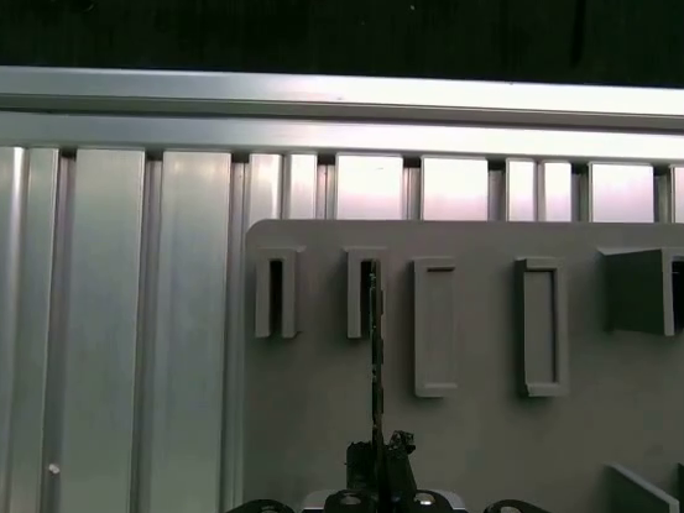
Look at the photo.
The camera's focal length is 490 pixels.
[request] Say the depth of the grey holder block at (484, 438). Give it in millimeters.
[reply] 213 mm
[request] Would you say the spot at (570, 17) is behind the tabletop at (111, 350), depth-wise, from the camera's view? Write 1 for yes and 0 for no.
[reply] 1
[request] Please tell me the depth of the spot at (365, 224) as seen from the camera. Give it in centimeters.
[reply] 21.8 cm
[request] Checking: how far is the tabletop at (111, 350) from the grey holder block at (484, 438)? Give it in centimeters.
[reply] 17.0 cm
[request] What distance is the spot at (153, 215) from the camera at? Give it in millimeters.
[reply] 224 mm
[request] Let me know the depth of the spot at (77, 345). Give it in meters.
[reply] 0.219 m
